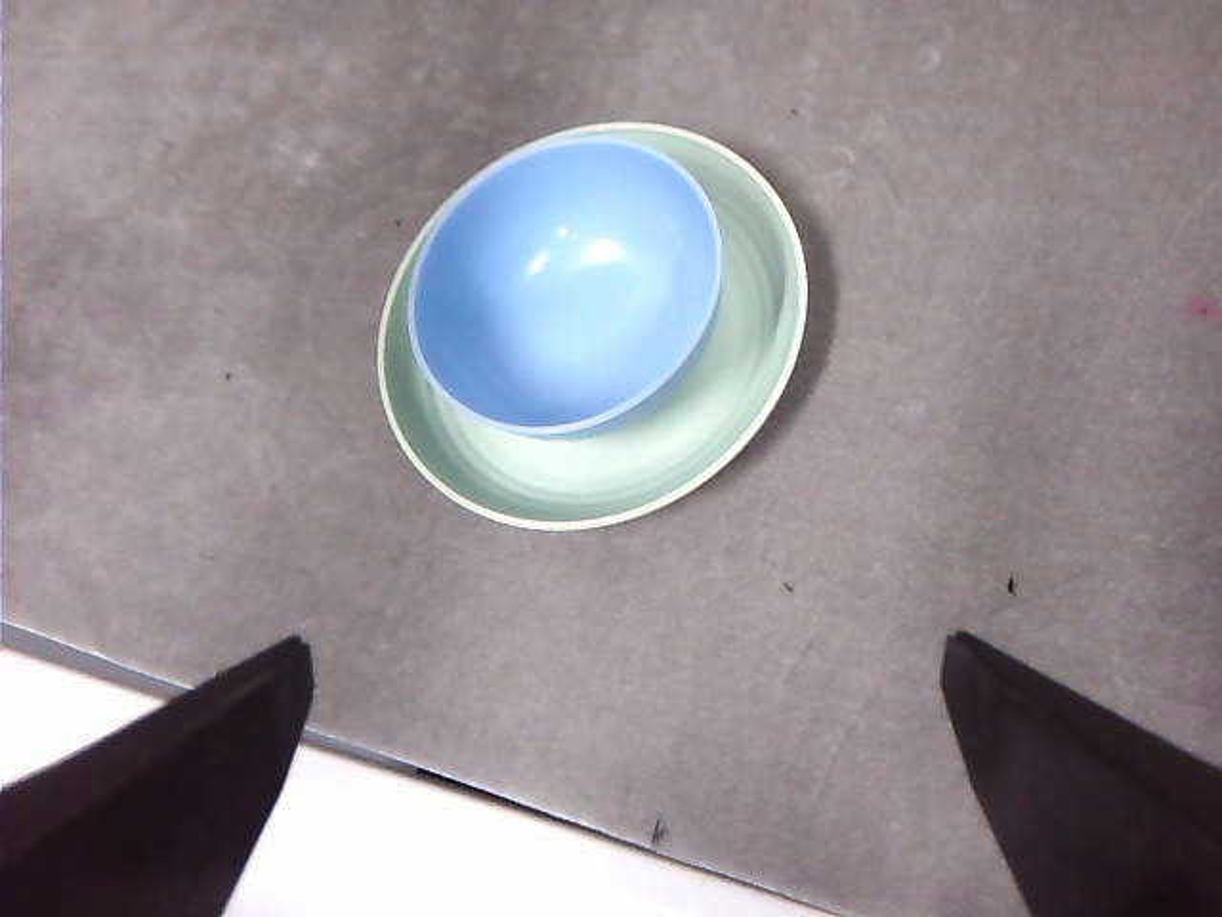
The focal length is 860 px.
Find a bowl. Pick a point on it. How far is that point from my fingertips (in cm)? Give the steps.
Where the fingertips would meet: pixel (633, 662), depth ≈ 12.3 cm
Bowl: pixel (566, 277), depth ≈ 42.3 cm
Forward = object depth - fingertip depth = 42.3 - 12.3 = 30.0 cm
Right of the fingertips ≈ -3.1 cm
Down from the fingertips ≈ -11.7 cm
Distance = √(forward² + right² + down²) = √(30.0² + (-3.1)² + (-11.7)²) = 32.3 cm
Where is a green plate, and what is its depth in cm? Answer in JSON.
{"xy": [608, 476], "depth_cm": 37.9}
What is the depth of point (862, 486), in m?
0.350
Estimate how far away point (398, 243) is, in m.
0.458
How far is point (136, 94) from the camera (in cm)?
55.6
